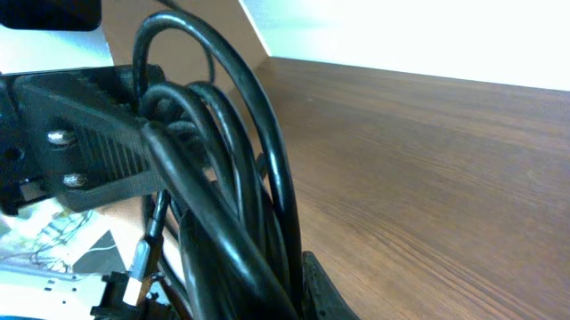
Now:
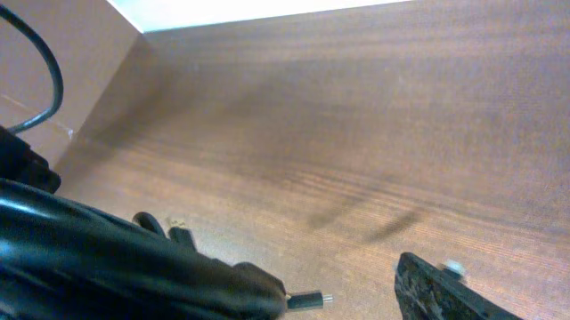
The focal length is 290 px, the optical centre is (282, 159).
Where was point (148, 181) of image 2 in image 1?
hidden
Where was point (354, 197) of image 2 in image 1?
[443, 281]
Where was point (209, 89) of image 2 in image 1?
[317, 122]
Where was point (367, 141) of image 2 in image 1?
[473, 227]
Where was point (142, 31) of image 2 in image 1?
[270, 55]
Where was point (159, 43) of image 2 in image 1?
[282, 68]
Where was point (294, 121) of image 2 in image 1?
[395, 179]
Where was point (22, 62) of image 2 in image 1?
[174, 60]
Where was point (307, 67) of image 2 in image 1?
[422, 130]
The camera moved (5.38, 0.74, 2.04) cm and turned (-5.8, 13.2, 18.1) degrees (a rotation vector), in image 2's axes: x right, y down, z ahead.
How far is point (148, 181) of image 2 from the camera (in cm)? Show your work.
Match in image 1: hidden, so can't triangulate
Depth by eye: about 65.0 cm
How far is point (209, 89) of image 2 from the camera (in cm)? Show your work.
Match in image 1: (317, 122)
Lens distortion: small
Corrected for the turn = (317, 122) rotated by (5.8, -13.2, -18.1) degrees = (233, 93)
Shift in x = 233 - 209 = 24 px
Pixels from centre = 233 - 282 = -49 px
Depth = (focal length * move right - pixels from centre * move ahead) / shift = (290 * 5.38 - (-49) * 2.04) / 24 = (1560.2 - (-99.96)) / 24 = 1660.16 / 24 = 69.2 cm
